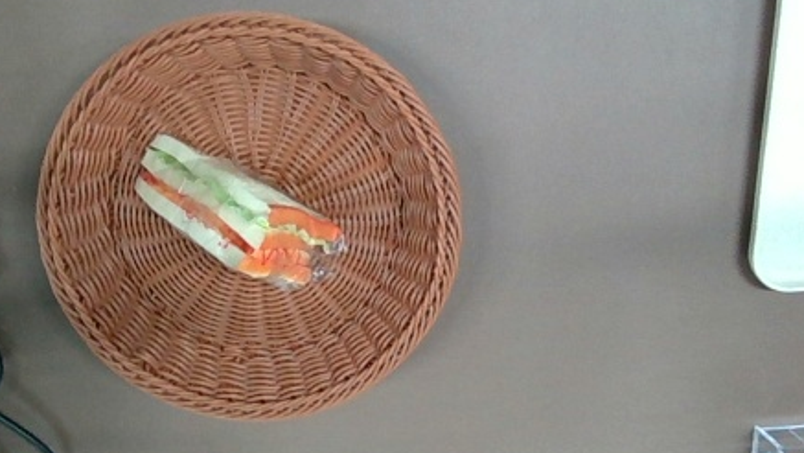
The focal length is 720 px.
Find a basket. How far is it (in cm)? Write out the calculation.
Position in the image: (372, 328)
Endpoints: (37, 216), (460, 216)
Span in the image = 460 - 37 = 423 px
Real span ≈ 29.4 cm
Distance from the camera = focal length * real span / span in the image = 720 * 29.4 / 423 = 50.0 cm
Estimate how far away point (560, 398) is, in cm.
59.5
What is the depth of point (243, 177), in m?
0.454
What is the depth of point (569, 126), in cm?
53.8
